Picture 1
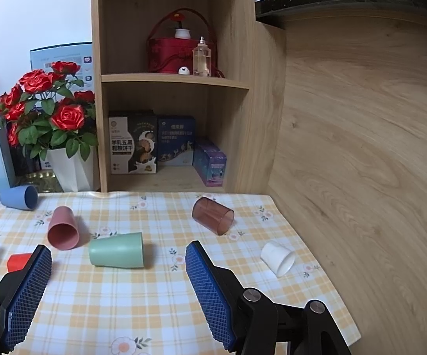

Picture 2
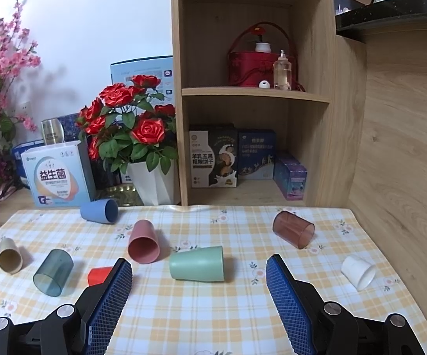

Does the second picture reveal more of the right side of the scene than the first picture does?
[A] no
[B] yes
[A] no
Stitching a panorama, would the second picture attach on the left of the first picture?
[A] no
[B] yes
[B] yes
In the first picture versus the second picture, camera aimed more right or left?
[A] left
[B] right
[B] right
